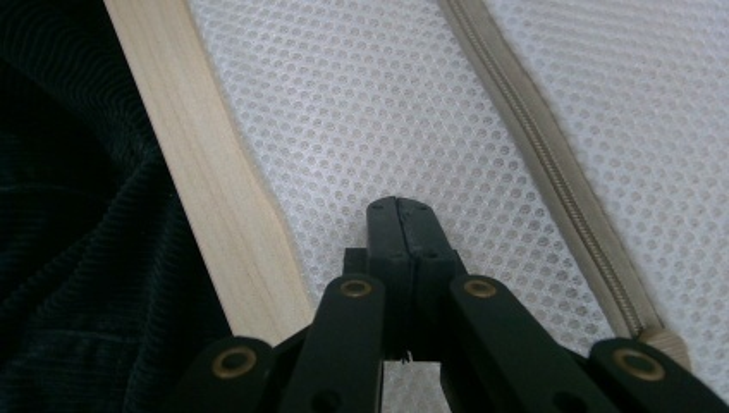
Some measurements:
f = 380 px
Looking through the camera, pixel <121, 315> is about 14.5 cm away.
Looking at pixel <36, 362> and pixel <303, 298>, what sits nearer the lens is pixel <303, 298>.
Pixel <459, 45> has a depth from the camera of 11.6 cm.
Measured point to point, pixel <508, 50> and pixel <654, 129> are 4.8 cm apart.
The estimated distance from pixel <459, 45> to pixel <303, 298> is 9.1 cm.
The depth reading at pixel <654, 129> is 10.7 cm.
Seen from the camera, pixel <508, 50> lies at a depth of 11.4 cm.
